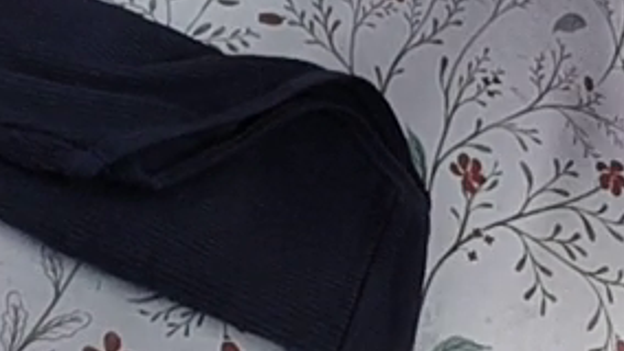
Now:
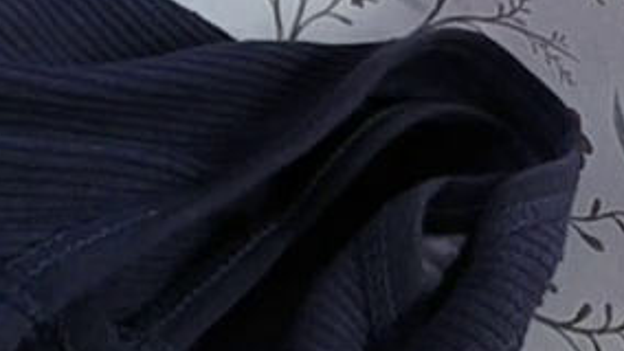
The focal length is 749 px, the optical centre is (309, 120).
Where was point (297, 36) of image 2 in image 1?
[456, 110]
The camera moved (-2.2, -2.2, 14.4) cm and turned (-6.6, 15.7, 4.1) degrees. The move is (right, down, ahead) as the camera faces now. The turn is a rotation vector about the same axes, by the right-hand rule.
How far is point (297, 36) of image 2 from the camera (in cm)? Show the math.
Same point in image 1: (456, 110)
Lens distortion: small
Corrected for the turn = (456, 110) rotated by (6.6, -15.7, -4.1) degrees = (245, 20)
Disparity in x = 245 - 297 = -52 px
Pixels from centre = 245 - 309 = -64 px
Depth = (focal length * move right - pixels from centre * move ahead) / disparity = (749 * (-2.2) - (-64) * 14.4) / (-52) = (-1647.8 - (-921.6)) / (-52) = -726.2 / (-52) = 14.0 cm
